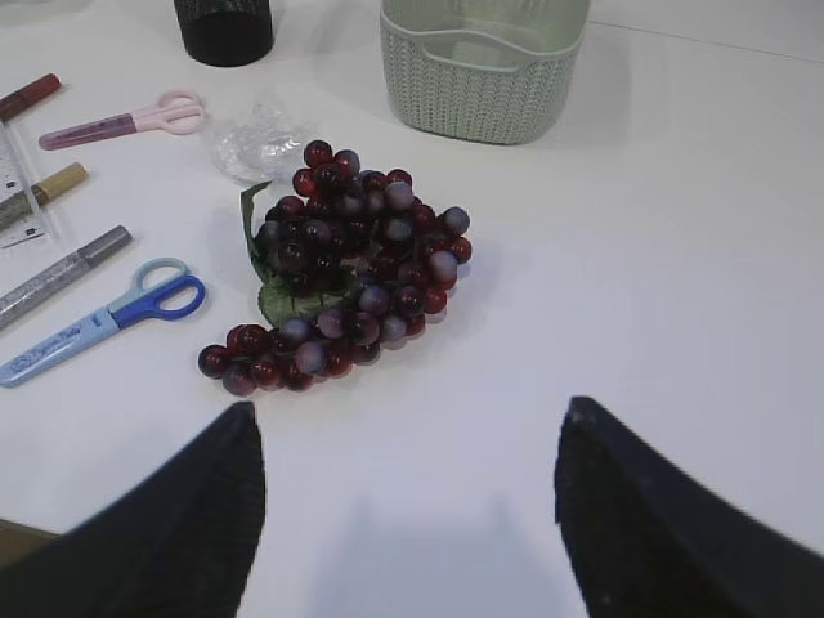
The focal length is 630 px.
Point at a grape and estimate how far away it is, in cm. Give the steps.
Location: (346, 283)
Endpoints: (252, 261), (446, 312)
Span in pixels = sqrt((446 - 252)**2 + (312 - 261)**2) = 201 px
Real span ~ 12.8 cm
Distance = focal length * real span / span in pixels = 630 * 12.8 / 201 = 40.1 cm
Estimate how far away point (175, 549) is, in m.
0.078
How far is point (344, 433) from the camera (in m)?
0.356
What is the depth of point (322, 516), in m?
0.328
